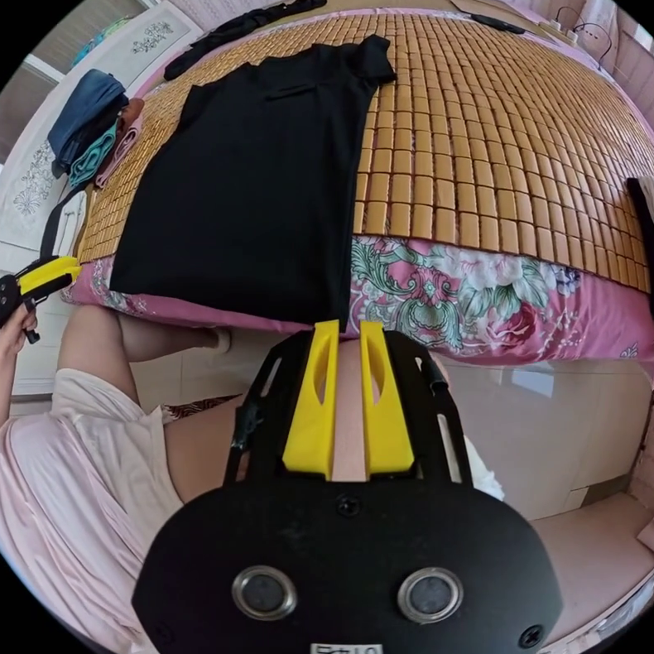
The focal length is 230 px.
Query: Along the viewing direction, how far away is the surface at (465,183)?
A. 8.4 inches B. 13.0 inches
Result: A.
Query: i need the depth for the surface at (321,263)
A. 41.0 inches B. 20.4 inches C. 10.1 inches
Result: C.
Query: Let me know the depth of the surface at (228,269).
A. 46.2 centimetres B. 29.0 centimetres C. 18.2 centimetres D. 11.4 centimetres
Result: B.
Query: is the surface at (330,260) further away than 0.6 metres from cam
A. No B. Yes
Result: A.
